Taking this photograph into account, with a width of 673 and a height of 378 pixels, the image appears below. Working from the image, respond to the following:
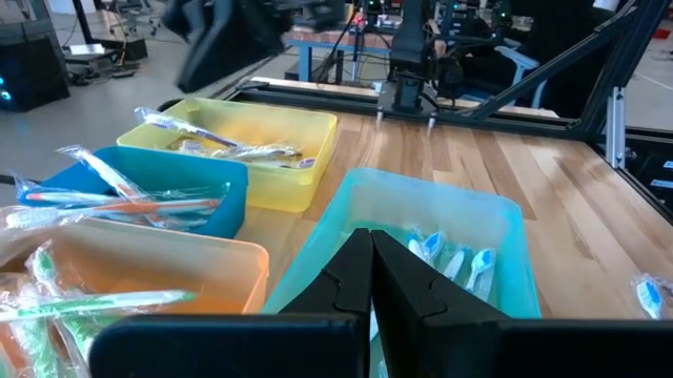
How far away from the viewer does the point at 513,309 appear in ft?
0.94

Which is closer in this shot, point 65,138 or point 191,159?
point 191,159

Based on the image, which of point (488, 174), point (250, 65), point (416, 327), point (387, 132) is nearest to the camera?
point (416, 327)

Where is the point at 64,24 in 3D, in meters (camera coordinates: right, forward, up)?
(-3.503, 4.307, 2.145)

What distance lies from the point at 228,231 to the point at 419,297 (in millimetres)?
339

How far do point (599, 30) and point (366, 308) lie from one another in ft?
2.50

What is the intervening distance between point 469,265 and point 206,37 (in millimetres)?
333

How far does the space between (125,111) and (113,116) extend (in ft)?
0.36

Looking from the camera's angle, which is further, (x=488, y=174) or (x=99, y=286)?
(x=488, y=174)

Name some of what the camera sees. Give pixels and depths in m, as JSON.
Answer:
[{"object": "dark teal bin", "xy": [233, 197], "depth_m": 0.373}]

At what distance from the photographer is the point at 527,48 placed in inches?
71.44

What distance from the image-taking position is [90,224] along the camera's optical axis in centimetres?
30.2

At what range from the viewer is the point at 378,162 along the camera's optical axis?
1.878 feet

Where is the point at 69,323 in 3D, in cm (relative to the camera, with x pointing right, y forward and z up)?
(-20.6, 25.8, -10.1)

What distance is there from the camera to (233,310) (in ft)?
1.02

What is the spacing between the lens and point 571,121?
0.73 metres

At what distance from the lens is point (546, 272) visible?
37.9cm

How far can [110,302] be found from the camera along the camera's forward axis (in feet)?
0.90
